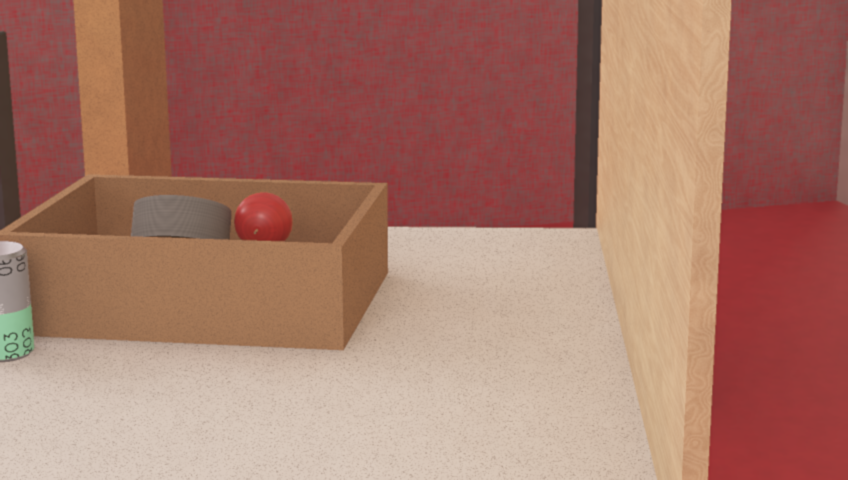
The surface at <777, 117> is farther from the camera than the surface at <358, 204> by 10.8 ft.
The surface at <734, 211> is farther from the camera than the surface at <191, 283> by 11.7 ft.
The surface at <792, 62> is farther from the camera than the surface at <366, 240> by 11.1 ft.
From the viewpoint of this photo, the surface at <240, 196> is 6.5 ft away.
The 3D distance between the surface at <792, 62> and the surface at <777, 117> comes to 0.6 ft.
